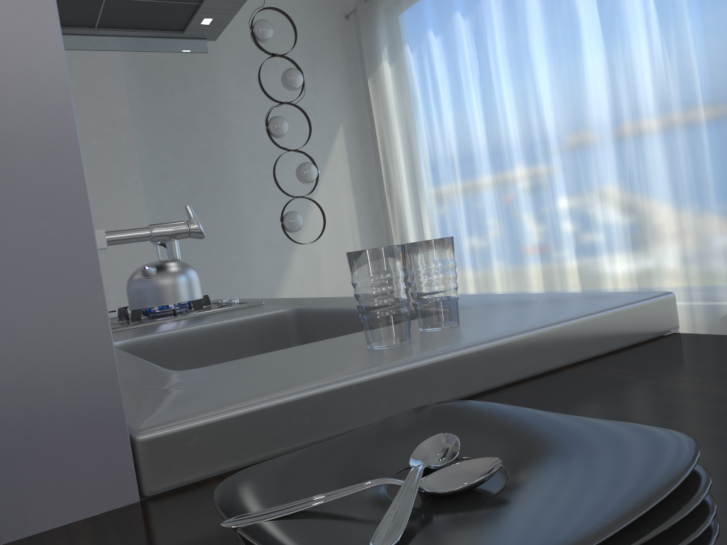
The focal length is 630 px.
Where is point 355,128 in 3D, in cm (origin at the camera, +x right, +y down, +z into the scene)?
(-7, -126, 554)

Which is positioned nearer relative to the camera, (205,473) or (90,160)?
(205,473)

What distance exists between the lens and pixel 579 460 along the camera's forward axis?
1.13 feet

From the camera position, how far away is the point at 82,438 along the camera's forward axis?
0.50m

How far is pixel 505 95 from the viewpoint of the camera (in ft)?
13.2

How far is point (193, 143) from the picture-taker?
483 centimetres

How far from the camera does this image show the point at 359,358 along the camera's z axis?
27.5 inches

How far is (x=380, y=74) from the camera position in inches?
206

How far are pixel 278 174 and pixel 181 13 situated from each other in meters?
2.73

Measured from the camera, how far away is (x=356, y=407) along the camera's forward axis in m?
0.61

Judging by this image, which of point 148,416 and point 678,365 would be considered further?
point 678,365

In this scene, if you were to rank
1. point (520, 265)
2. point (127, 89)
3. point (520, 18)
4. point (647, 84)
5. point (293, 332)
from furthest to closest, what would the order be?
point (127, 89) > point (520, 265) > point (520, 18) > point (647, 84) > point (293, 332)

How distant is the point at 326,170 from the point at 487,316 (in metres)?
4.61

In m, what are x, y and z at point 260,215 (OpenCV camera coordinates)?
(-0.83, -0.46, 5.07)

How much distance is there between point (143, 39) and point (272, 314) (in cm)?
157

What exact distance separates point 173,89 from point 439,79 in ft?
6.58

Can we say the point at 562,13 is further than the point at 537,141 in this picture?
No

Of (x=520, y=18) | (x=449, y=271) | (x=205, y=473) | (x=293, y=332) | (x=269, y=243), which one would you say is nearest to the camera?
(x=205, y=473)

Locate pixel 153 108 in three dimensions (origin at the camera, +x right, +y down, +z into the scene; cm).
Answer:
(-157, -122, 470)

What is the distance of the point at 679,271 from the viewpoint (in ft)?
10.3

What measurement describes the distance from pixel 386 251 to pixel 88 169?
134 inches

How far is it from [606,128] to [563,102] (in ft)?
1.09

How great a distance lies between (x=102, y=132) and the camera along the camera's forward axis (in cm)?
370
